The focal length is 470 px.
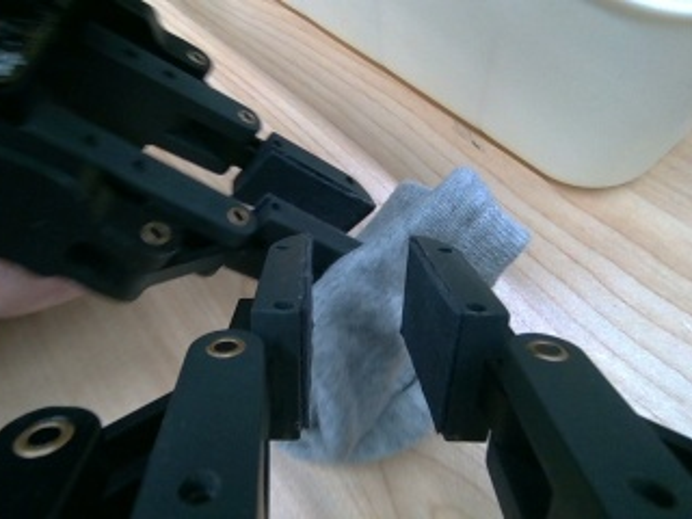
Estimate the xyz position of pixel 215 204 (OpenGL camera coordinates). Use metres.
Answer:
(-0.029, 0.012, -0.104)

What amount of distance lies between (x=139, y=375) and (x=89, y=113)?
0.292 ft

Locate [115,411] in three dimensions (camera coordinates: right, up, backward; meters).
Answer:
(-0.077, -0.051, -0.153)

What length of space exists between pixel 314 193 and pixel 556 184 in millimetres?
101

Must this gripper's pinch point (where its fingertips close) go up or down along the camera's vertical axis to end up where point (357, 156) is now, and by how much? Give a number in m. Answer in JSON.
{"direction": "up", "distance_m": 0.050}

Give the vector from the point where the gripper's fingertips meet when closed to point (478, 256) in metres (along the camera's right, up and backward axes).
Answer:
(0.029, 0.007, -0.002)

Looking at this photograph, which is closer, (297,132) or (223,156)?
(223,156)

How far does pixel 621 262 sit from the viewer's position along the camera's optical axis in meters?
0.17

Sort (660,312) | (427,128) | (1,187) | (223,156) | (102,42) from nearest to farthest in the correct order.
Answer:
(1,187) < (102,42) < (223,156) < (660,312) < (427,128)

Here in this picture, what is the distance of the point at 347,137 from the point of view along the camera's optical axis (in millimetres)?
205

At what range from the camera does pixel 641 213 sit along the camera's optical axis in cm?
17.4

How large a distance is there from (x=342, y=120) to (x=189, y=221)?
12.7 centimetres

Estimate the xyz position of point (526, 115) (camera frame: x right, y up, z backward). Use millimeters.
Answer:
(65, 52, -173)

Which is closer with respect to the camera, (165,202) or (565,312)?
(165,202)

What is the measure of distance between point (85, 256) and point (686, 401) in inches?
6.58

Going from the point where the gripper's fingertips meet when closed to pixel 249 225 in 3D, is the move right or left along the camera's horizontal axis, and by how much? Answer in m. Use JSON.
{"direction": "left", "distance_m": 0.025}

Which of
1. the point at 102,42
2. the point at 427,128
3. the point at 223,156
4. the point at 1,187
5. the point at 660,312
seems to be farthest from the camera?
the point at 427,128

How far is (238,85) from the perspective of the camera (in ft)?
0.75

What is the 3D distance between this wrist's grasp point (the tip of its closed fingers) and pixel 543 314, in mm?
79

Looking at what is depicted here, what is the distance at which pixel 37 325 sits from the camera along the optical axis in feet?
0.56

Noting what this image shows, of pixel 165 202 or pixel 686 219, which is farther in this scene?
pixel 686 219

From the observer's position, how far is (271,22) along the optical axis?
25.1 centimetres

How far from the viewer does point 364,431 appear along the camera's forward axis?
13.1 cm

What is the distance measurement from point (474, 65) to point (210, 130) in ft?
0.35

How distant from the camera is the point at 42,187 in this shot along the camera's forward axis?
8.1 centimetres

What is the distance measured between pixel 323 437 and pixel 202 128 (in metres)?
0.09

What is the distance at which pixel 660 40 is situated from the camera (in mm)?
129
